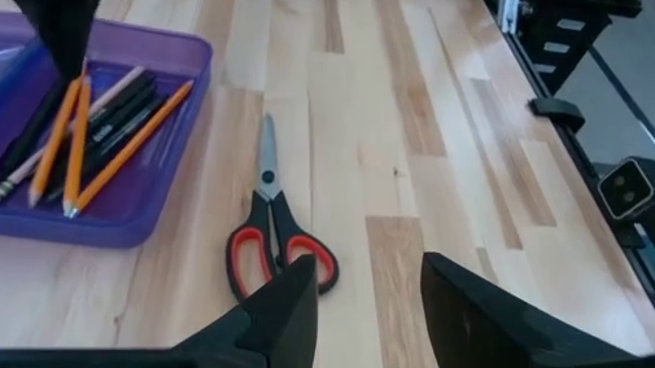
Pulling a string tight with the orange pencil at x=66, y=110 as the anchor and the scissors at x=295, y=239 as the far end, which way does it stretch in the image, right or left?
right
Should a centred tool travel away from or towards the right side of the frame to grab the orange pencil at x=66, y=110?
away from
